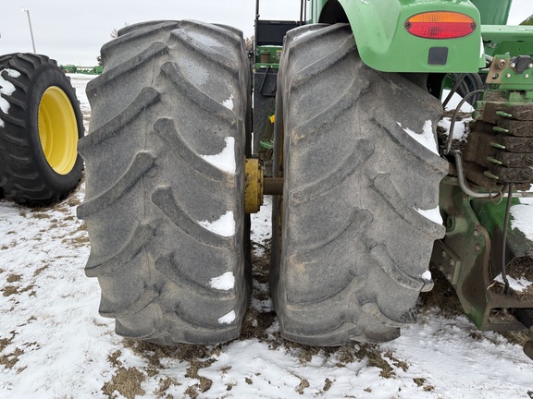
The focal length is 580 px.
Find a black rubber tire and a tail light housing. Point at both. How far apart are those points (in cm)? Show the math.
Black rubber tire: at (169, 182), depth ~ 294.7 cm
Tail light housing: at (440, 25), depth ~ 266.0 cm
Offset in the image plane ~ 147.3 cm
Depth offset = 294.7 - 266.0 = 28.7 cm
Total distance = sqrt(offset in the image plane**2 + depth offset**2) = sqrt(147.3**2 + 28.7**2) = 150.1 cm
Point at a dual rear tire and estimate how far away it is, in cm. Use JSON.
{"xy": [201, 187], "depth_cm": 295.6}
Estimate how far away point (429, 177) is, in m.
2.953
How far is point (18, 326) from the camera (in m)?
4.210
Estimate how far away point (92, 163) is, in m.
3.014
